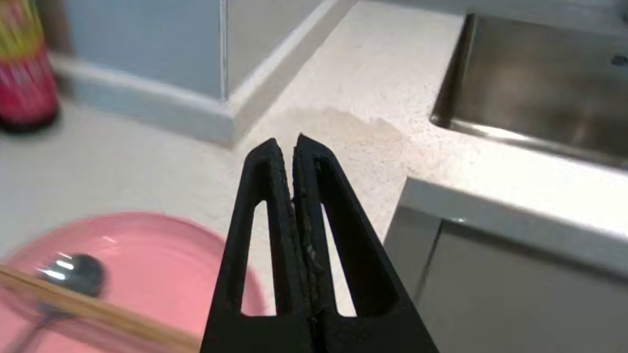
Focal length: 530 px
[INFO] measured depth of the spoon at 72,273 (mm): 356
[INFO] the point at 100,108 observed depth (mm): 559
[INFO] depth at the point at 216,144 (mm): 519
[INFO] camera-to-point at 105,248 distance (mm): 389
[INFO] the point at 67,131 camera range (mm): 528
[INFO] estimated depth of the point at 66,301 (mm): 341
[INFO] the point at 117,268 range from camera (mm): 378
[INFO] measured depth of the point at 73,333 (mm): 336
